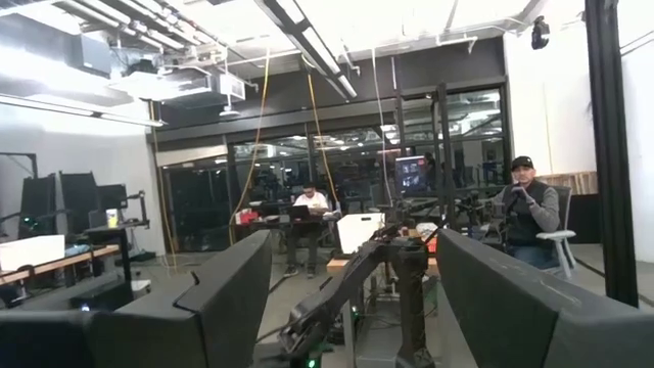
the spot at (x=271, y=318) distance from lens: 323.3 cm
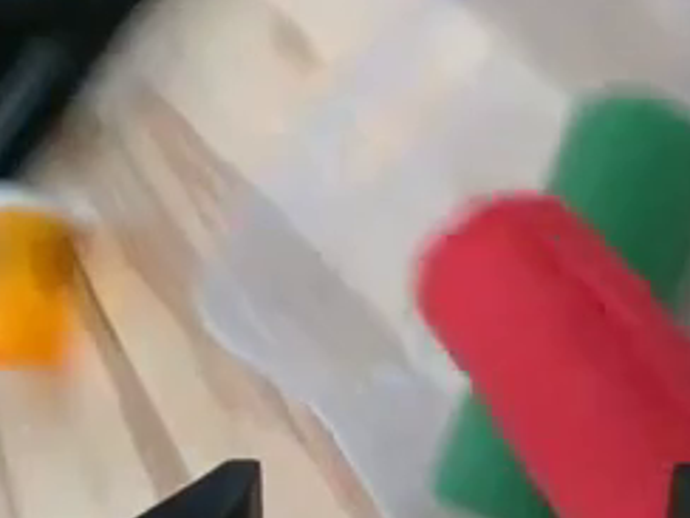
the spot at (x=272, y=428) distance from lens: 30.7 cm
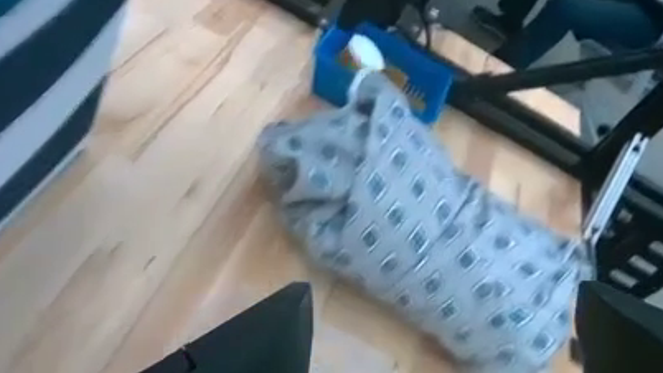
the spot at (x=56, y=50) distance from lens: 29.1 cm
